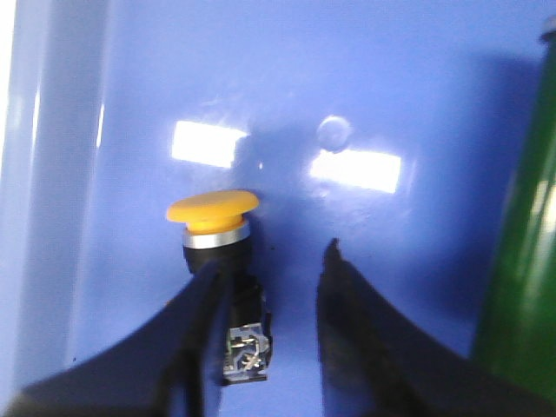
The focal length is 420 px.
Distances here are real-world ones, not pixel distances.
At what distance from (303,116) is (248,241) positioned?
50 millimetres

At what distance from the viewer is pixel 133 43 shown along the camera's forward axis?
0.522 feet

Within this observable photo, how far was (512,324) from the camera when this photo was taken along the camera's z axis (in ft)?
0.441

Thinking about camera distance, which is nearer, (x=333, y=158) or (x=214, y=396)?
(x=214, y=396)

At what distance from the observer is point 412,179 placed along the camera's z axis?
0.159m

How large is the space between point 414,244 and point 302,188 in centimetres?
4.7

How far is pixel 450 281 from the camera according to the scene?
16.1 cm

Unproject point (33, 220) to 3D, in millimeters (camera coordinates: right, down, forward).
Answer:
(-83, 11, 146)

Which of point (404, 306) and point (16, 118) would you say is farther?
point (404, 306)

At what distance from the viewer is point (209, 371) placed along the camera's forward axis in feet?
0.315

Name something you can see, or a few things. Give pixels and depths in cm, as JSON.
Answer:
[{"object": "button", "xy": [213, 206], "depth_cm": 13.4}, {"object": "green strip", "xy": [520, 287], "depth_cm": 13.3}, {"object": "blue bin", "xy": [390, 104], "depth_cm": 15.7}]

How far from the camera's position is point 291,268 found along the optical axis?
16.4 cm

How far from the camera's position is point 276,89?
0.157 metres

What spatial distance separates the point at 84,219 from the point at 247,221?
0.224 feet

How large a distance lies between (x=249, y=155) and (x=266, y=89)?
2.5 centimetres

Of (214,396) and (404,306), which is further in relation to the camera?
(404,306)

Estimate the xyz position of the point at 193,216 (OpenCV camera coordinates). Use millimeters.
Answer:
(-27, 9, 133)

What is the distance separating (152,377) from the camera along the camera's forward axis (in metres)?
0.064
